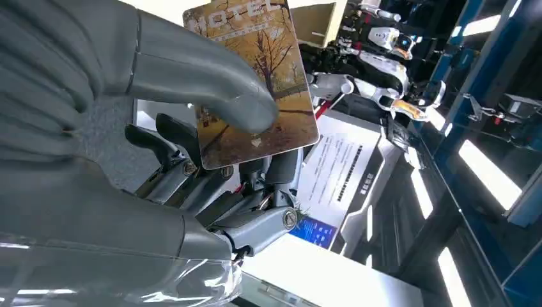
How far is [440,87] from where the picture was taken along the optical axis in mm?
1916

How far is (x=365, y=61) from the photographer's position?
6.549ft

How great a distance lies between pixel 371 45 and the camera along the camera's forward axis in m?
4.28

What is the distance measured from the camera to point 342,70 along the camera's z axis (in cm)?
200.0

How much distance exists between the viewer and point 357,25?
4363mm

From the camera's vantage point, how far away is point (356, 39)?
4.37 meters

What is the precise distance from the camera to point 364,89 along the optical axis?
1871mm

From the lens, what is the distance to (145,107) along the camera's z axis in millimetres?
1620

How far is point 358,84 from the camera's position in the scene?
73.49 inches
